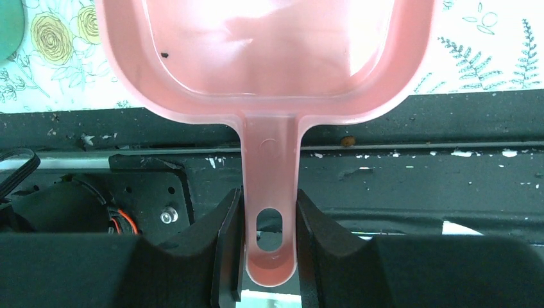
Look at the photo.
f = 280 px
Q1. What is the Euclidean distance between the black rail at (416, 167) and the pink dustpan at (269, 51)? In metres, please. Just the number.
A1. 0.121

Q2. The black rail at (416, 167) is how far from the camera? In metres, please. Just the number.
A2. 0.178

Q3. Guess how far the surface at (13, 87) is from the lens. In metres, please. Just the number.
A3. 0.233

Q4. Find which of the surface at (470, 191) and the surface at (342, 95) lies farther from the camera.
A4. surface at (470, 191)

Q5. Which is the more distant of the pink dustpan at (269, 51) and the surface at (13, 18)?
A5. surface at (13, 18)

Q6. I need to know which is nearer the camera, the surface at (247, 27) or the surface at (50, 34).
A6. surface at (247, 27)

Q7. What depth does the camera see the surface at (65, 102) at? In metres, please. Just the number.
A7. 0.225

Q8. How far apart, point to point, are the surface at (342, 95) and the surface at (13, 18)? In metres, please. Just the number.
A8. 0.251

